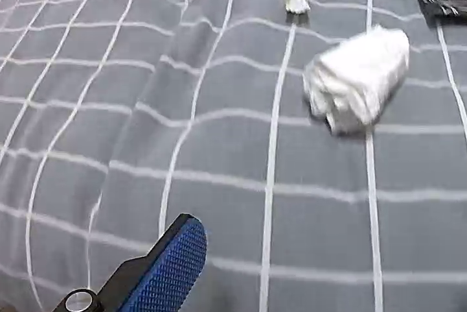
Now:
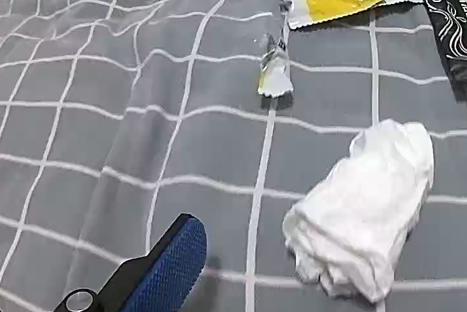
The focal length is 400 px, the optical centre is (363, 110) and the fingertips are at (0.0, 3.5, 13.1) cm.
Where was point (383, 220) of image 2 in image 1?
[373, 66]
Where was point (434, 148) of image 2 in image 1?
[410, 50]
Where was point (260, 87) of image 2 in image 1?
[287, 5]
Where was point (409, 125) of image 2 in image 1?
[392, 30]
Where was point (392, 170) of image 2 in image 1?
[379, 46]
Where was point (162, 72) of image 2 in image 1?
[209, 0]
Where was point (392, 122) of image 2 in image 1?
[381, 28]
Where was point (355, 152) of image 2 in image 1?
[354, 39]
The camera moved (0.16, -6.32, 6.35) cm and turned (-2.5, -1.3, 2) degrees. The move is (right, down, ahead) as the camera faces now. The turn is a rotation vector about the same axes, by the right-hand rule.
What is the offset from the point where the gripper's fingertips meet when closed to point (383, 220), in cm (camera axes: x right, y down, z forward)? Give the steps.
Match in image 1: (373, 66)
Lens distortion: small
Corrected for the turn = (373, 66) rotated by (2.5, 1.3, -2) degrees = (380, 48)
Shift in y = 48 − 220 = -172 px
Pixels from centre = 48 − 110 = -62 px
Depth = (focal length × move down − pixels from centre × move ahead) ÷ shift = (400 × (-6.32) − (-62) × 6.35) ÷ (-172) = (-2528 − (-393.7)) ÷ (-172) = -2134.3 ÷ (-172) = 12.4 cm
Right of the camera = (x − centre x) × depth ÷ focal length = (383 − 363) × 12.4 ÷ 400 = 0.6 cm
Down from the camera = (y − centre y) × depth ÷ focal length = (220 − 110) × 12.4 ÷ 400 = 3.4 cm
Offset = (right, down, depth) − fingertips = (0.6, 3.4, 12.4) − (0.0, 3.5, 13.1) = (0.6, -0.1, -0.7) cm
Would the fingertips close on that exact spot? yes
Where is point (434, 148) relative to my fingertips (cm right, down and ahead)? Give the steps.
Match in image 1: (410, 50)
Lens distortion: small
Corrected for the turn = (410, 50) rotated by (2.5, 1.3, -2) degrees = (417, 30)
Shift in y = 30 − 148 = -118 px
Pixels from centre = 30 − 110 = -80 px
Depth = (focal length × move down − pixels from centre × move ahead) ÷ shift = (400 × (-6.32) − (-80) × 6.35) ÷ (-118) = (-2528 − (-508)) ÷ (-118) = -2020 ÷ (-118) = 17.1 cm
Right of the camera = (x − centre x) × depth ÷ focal length = (434 − 363) × 17.1 ÷ 400 = 3.0 cm
Down from the camera = (y − centre y) × depth ÷ focal length = (148 − 110) × 17.1 ÷ 400 = 1.6 cm
Offset = (right, down, depth) − fingertips = (3.0, 1.6, 17.1) − (0.0, 3.5, 13.1) = (3.0, -1.9, 4.0) cm
Would the fingertips close on that exact spot? no
